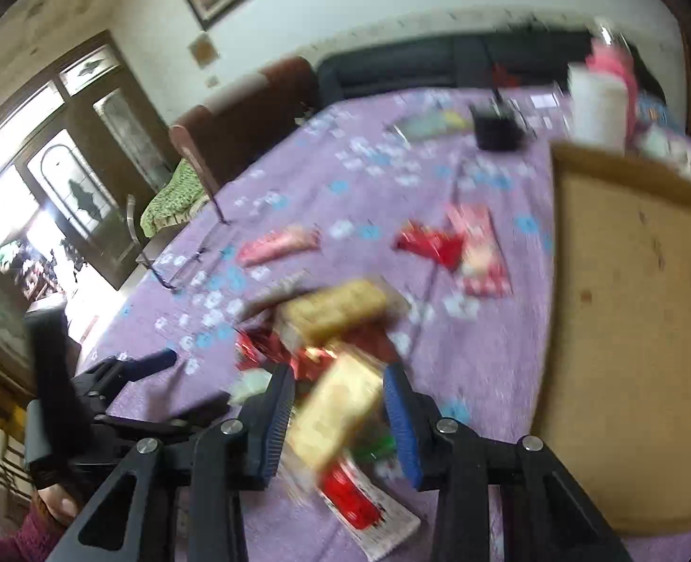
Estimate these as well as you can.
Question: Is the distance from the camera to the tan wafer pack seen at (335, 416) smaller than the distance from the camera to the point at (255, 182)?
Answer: Yes

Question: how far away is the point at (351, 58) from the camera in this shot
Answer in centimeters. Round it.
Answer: 125 centimeters

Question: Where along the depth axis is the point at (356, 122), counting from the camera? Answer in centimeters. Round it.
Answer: 51 centimeters

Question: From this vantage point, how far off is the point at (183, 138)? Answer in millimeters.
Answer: 1094 millimeters

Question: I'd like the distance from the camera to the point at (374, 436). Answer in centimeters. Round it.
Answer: 15 centimeters

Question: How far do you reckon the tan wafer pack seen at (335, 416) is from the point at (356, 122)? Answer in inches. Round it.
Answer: 21 inches

